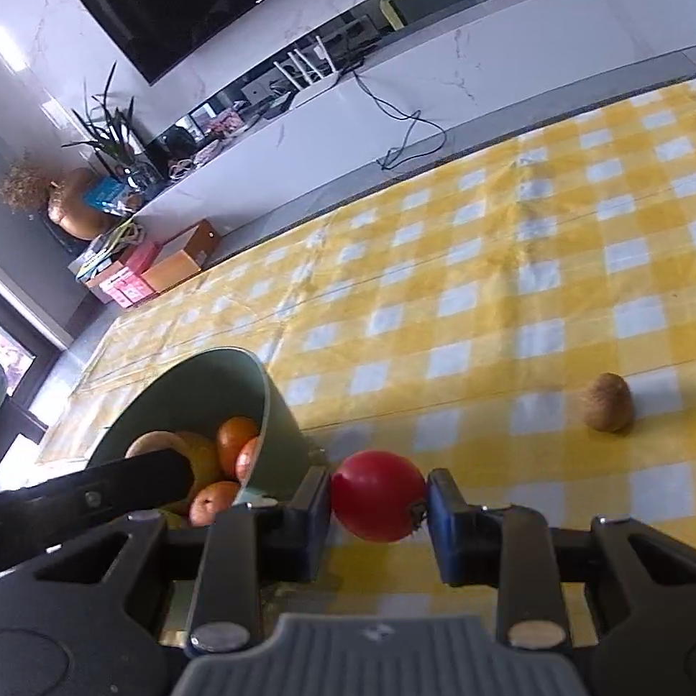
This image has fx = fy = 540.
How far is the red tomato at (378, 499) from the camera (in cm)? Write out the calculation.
Physical span ≈ 2.5 cm
Opposite edges: (378, 450), (378, 543)
Apparent span = 543 - 450 = 93 px
Distance from the camera = focal length × physical span / apparent span = 540 × 2.5 / 93 = 14.5 cm
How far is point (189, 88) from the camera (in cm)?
193.6
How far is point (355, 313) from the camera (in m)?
0.45
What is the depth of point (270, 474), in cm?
26.2
